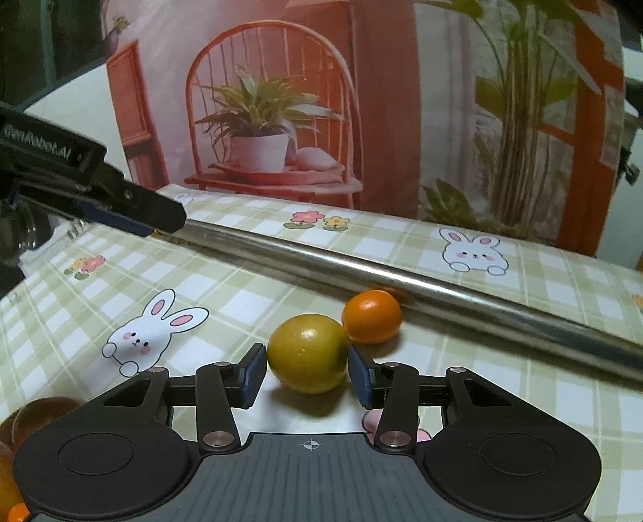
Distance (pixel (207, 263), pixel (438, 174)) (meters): 0.403
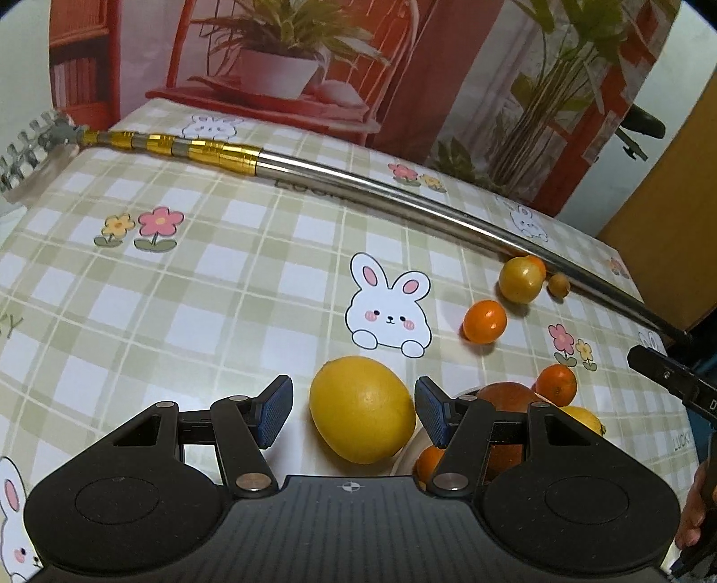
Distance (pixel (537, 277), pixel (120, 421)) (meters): 0.356
